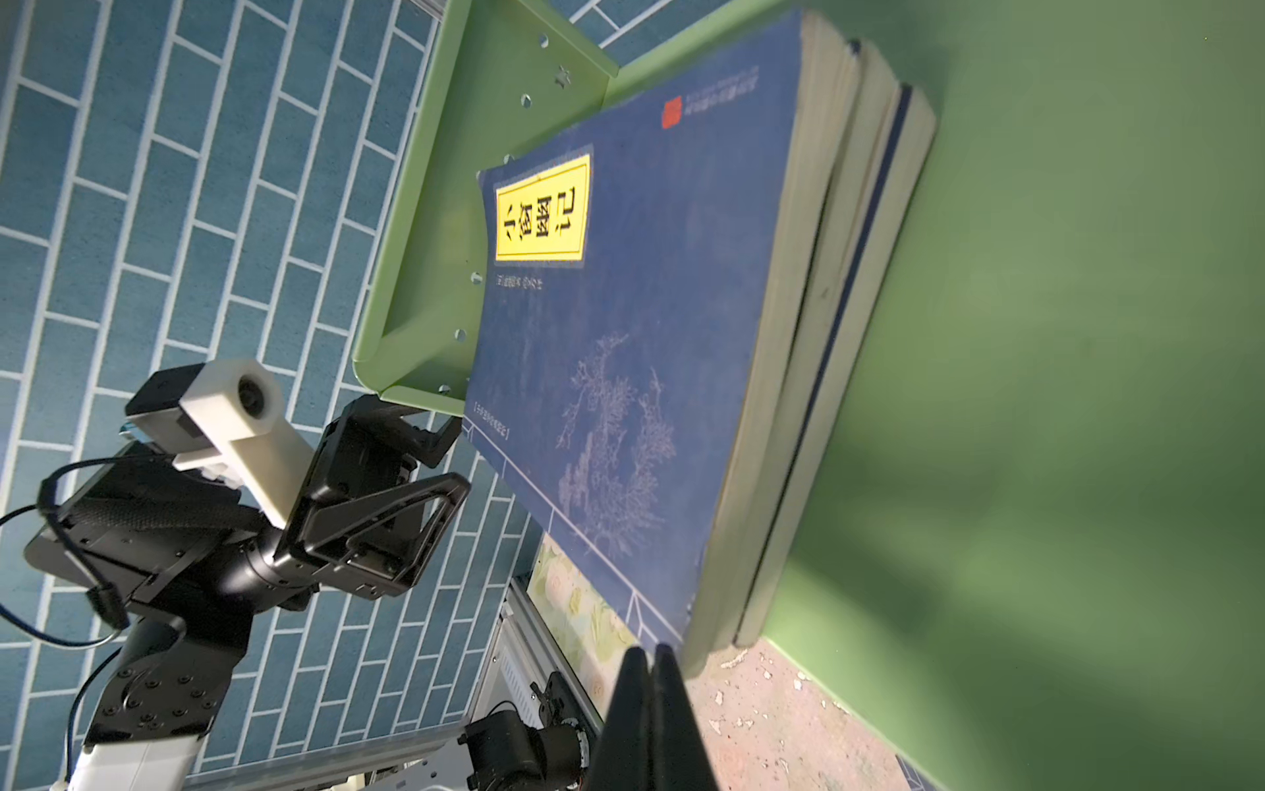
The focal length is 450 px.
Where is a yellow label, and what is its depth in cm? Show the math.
Position in the image: (542, 204)
Endpoints: (543, 171), (543, 260)
Size in the image = 260 - 171 = 89 px
Physical size ≈ 3.3 cm
Depth = focal length × physical size / size in the image = 450 × 3.3 / 89 = 16.7 cm
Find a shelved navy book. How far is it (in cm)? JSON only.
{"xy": [656, 223], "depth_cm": 11.6}
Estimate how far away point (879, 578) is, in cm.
10.0
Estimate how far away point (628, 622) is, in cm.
11.5
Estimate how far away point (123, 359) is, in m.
0.474
